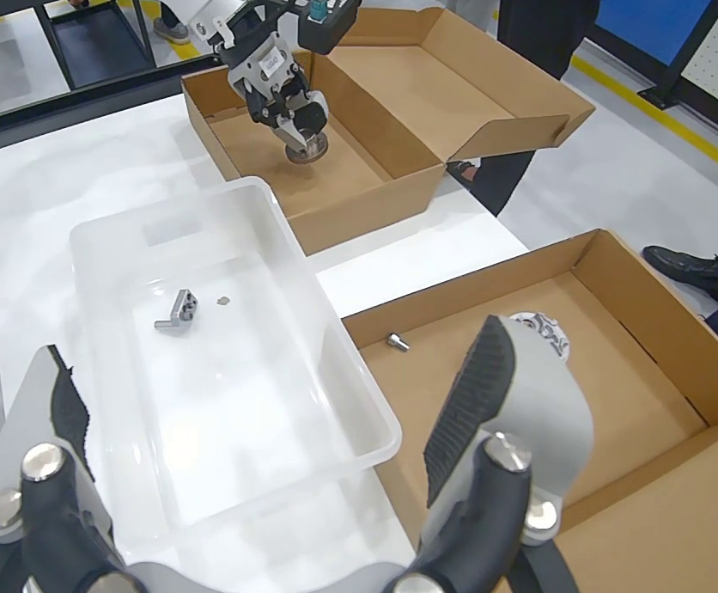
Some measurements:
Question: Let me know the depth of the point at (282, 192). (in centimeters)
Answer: 52 cm

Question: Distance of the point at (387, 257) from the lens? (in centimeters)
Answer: 50 cm

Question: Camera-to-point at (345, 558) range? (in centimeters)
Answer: 32 cm

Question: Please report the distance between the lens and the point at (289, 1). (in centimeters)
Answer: 39 cm

